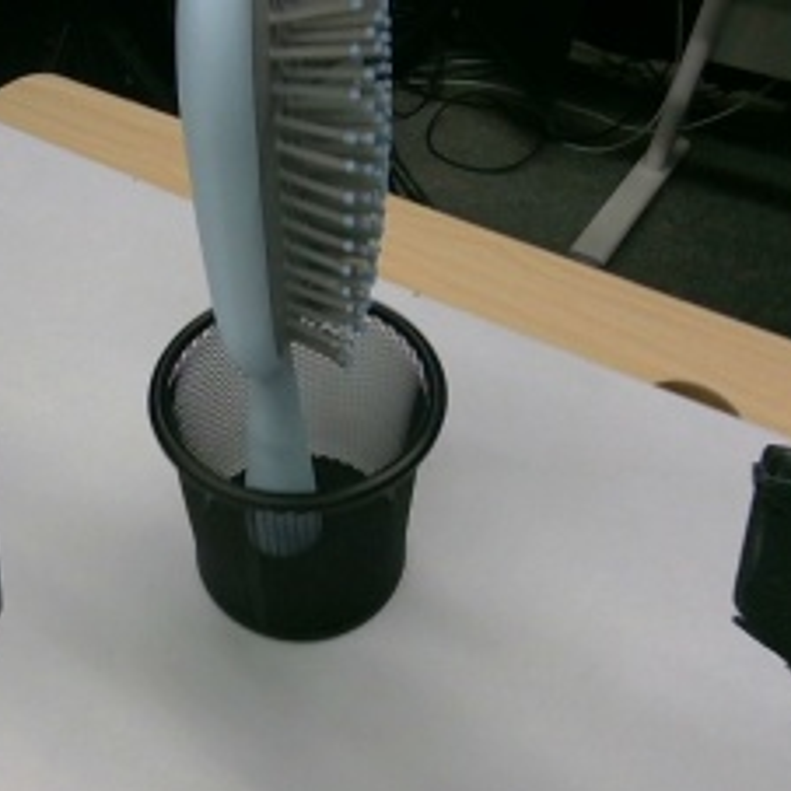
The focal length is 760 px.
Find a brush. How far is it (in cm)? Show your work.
Location: (285, 61)
Endpoints: (201, 246), (376, 246)
Size in pixels = 376 - 201 = 175 px
Actual size ≈ 3.9 cm
Distance from the camera = focal length * actual size / size in pixels = 760 * 3.9 / 175 = 16.9 cm
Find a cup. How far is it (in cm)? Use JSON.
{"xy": [299, 596], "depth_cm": 25.5}
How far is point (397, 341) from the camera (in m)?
0.25
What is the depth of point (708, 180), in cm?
158.7
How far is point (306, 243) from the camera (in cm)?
17.4
